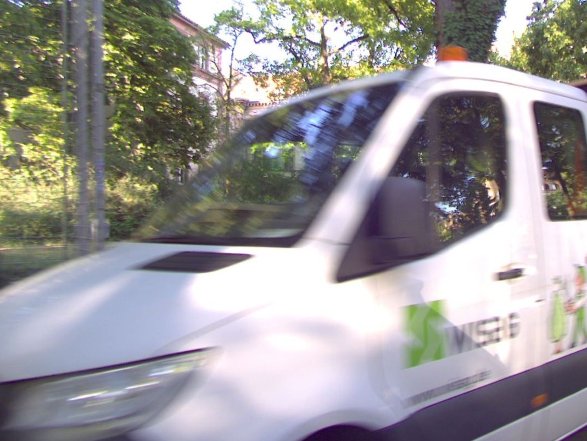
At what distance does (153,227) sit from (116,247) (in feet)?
1.08

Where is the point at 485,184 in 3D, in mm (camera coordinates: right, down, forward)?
(936, -170, 2580)

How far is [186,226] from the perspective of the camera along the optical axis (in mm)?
2542

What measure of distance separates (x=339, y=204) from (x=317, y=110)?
717 mm

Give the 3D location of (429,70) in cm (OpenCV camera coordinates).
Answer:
(61, -65, 238)

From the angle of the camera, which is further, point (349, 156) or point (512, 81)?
point (512, 81)

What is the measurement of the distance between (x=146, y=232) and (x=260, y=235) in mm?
1082

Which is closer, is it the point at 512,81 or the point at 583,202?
the point at 512,81

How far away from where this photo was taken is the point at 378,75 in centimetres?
250

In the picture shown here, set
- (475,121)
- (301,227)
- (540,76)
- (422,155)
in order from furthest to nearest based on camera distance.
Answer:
(540,76) → (475,121) → (422,155) → (301,227)

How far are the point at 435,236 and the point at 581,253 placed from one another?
1048 millimetres

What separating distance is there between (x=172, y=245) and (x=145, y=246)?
24cm

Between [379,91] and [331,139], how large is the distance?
0.31 m

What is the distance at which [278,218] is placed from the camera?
2.16 m

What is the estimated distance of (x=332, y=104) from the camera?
260 cm

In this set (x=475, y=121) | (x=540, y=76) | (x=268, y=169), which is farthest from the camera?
(x=540, y=76)

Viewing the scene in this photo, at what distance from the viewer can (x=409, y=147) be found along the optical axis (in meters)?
2.17

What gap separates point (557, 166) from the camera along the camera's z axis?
2.79m

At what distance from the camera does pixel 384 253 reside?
10.9 ft

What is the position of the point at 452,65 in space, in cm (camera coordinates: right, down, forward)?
(74, -70, 247)

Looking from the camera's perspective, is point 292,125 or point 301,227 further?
point 292,125

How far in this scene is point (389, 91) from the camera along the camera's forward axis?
2.33 meters

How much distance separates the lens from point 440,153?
2292 mm
